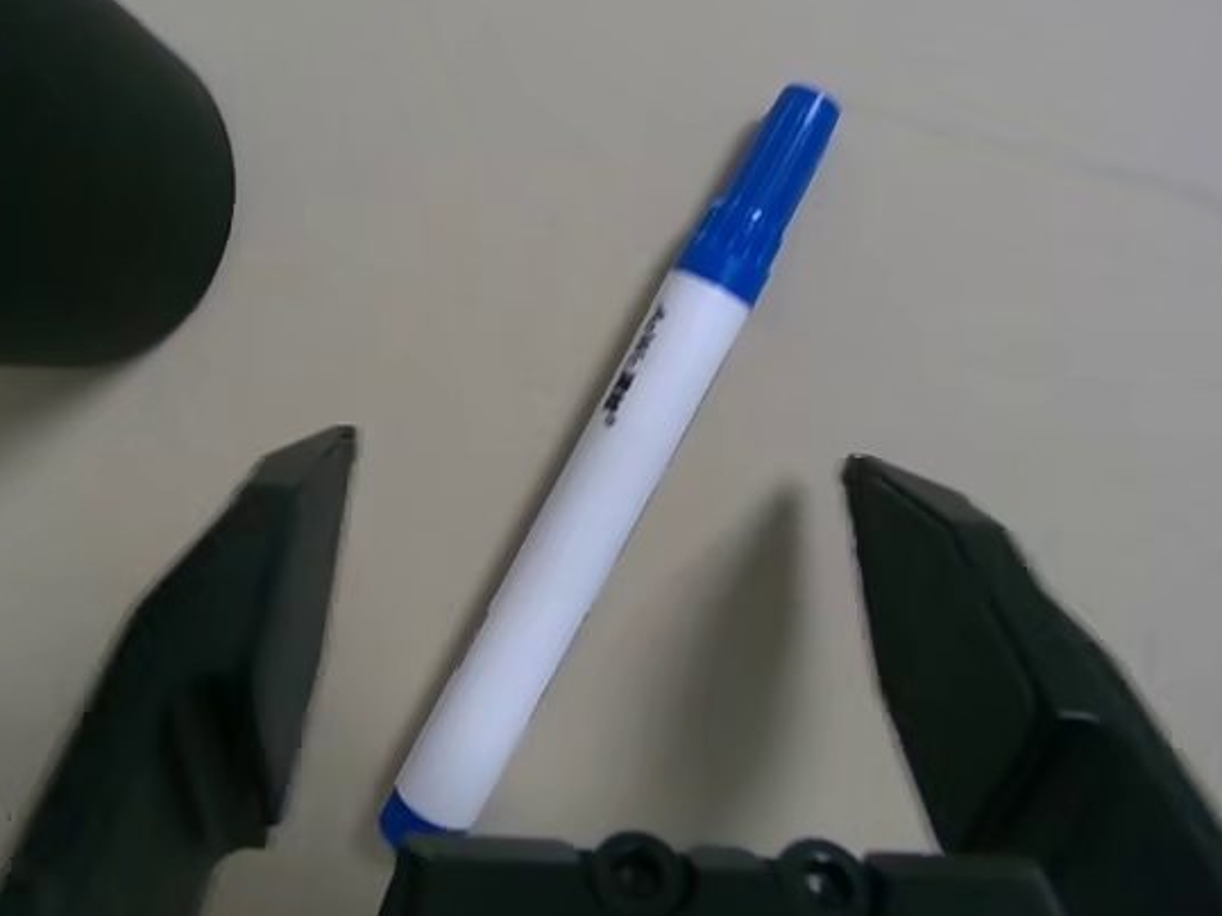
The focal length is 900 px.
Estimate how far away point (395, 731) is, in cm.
15.7
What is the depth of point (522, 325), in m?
0.15
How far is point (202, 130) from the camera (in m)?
0.15
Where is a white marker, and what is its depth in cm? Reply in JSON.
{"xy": [633, 493], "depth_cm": 14.2}
